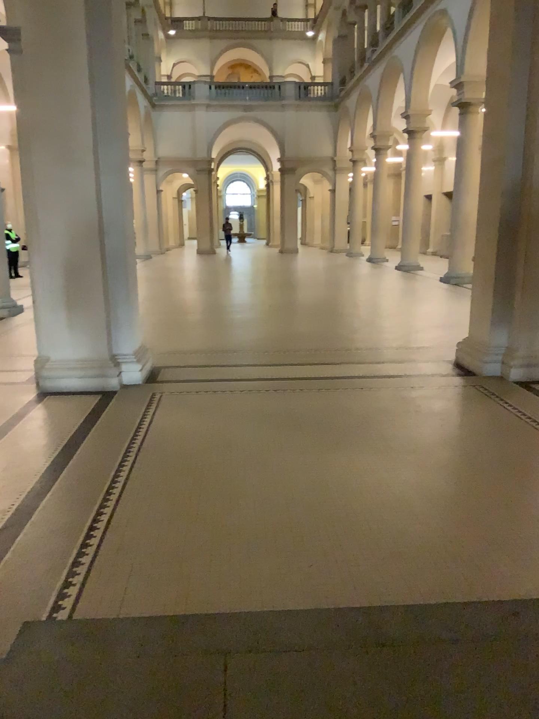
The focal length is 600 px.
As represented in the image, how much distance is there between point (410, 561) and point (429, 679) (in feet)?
2.28

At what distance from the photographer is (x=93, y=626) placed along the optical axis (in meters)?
2.27

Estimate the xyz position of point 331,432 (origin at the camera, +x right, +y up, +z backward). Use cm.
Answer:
(46, -59, -432)

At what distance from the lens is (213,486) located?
347 centimetres

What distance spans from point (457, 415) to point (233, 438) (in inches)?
69.1

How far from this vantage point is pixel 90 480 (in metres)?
3.53

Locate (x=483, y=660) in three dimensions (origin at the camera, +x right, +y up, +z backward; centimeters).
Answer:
(75, -108, -210)

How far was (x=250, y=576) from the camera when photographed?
2590mm

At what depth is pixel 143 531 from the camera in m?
2.96

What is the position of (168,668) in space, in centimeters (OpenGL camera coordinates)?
(-35, -109, -206)

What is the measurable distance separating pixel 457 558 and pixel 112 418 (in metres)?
2.86

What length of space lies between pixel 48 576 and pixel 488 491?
2.32 meters

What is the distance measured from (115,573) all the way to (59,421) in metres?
2.21

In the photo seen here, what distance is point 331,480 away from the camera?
3.53 m

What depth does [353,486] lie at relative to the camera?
3.45 m

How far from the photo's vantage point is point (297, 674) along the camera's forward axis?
203cm

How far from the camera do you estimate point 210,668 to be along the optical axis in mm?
2059
